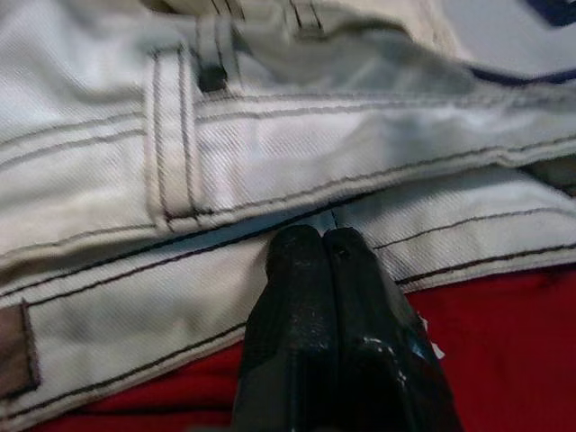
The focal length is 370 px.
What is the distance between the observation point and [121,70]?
103mm

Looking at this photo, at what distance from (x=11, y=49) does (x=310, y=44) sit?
9.5 cm

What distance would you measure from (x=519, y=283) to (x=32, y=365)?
12.6cm

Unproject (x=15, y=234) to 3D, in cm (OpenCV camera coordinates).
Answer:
(-6.7, 0.4, 8.8)

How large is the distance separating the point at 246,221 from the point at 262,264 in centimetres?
1.2

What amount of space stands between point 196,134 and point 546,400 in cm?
10.6

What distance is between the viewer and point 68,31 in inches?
4.22

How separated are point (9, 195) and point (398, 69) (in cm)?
12.4

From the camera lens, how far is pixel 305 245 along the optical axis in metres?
0.081

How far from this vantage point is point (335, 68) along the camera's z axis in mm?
128

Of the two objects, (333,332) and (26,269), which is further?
(26,269)

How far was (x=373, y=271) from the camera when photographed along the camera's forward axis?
2.86 inches

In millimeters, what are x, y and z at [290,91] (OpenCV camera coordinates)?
(-1, -38, 110)

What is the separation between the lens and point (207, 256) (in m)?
0.095

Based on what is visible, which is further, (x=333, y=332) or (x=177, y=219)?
(x=177, y=219)

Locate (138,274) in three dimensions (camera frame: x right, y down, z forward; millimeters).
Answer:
(-38, 15, 90)

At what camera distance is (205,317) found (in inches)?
3.56

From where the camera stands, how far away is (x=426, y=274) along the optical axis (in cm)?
9.5

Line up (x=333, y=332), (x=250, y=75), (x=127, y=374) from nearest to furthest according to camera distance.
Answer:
(x=333, y=332) → (x=127, y=374) → (x=250, y=75)

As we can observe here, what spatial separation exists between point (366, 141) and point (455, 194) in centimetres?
3.0

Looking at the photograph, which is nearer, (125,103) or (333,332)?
(333,332)

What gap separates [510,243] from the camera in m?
0.096

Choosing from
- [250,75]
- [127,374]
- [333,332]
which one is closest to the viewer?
[333,332]
